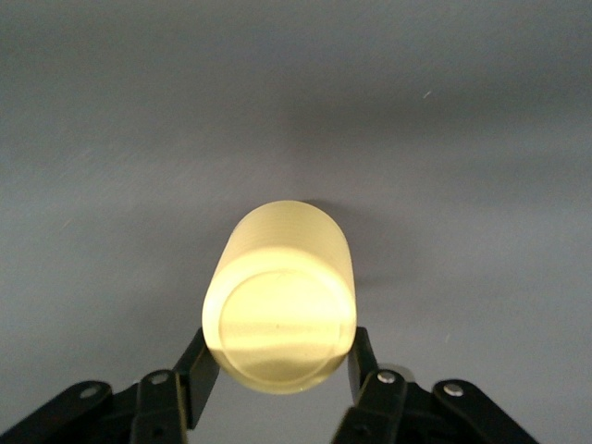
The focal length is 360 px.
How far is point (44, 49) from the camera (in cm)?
21.6
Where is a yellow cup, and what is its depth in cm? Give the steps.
Location: (278, 316)
Opposite edges: (205, 297), (354, 297)
Apparent size = 354 − 205 = 149 px
Real size ≈ 5.6 cm
Distance = focal length × real size ÷ apparent size = 360 × 5.6 ÷ 149 = 13.5 cm
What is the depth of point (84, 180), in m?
0.23
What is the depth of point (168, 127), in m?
0.23
